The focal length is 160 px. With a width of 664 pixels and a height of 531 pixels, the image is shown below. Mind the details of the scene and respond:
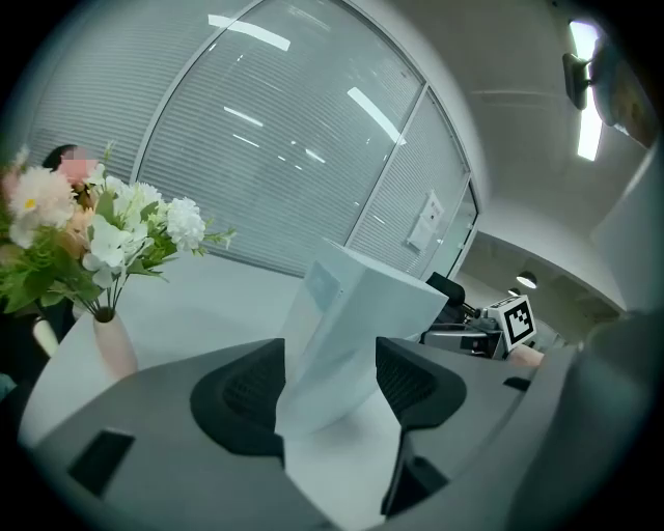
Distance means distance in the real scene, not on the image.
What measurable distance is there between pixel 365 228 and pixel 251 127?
864 mm

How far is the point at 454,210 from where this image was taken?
1.532 meters

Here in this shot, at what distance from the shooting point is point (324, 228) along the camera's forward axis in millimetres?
900

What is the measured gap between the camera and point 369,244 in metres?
1.114

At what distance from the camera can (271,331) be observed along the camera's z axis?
0.441 metres

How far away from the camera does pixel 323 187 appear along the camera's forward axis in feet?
2.606

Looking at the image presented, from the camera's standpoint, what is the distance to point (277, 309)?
555 mm

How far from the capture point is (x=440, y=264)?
1925 mm

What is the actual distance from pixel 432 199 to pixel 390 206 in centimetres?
55.2

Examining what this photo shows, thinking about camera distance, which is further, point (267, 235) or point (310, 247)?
point (310, 247)

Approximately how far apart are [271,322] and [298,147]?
0.775 metres

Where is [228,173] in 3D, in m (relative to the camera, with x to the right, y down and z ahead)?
(-0.464, -0.399, 0.572)

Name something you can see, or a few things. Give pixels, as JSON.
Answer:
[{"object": "box", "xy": [347, 332]}]

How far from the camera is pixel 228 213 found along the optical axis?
2.105ft

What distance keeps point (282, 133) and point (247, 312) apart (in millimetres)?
780

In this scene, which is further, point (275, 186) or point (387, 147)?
point (387, 147)

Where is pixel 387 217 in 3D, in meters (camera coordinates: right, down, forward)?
(0.399, -0.333, 1.090)

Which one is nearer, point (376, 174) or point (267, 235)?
point (267, 235)
